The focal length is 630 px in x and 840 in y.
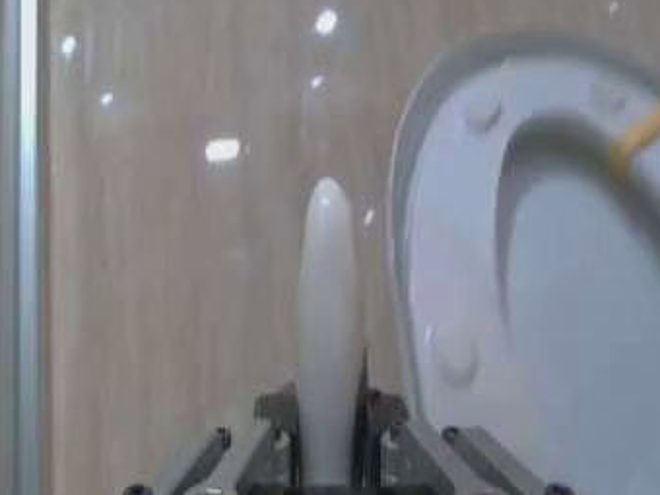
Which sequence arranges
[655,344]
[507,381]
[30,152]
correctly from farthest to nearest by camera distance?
[30,152]
[655,344]
[507,381]

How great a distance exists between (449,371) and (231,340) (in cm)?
43.1

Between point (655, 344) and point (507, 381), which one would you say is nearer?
point (507, 381)

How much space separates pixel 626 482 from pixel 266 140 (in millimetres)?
589

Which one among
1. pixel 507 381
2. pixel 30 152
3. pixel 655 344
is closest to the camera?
pixel 507 381

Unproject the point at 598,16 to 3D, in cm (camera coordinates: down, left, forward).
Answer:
(-29.0, -44.7, 104.4)

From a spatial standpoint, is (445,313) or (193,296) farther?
(193,296)

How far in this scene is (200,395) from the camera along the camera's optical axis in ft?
2.80

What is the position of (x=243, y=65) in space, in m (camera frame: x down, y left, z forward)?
(-0.213, 0.135, 0.958)

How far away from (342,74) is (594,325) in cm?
50.8

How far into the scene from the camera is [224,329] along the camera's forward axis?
87.1 centimetres

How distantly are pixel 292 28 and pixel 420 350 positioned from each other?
0.58 meters

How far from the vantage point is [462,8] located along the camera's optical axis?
1024 mm

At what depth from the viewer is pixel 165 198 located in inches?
35.59

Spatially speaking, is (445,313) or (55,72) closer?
(445,313)

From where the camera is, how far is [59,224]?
2.901ft

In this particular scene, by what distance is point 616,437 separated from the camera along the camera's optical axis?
0.56 meters

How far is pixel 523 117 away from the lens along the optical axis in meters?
0.63

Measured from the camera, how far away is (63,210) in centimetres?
88.8

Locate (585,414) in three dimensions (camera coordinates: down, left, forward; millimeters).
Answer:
(111, -226, 568)

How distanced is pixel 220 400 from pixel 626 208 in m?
0.53

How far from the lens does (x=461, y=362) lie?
19.97 inches

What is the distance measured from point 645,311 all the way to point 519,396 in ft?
0.62
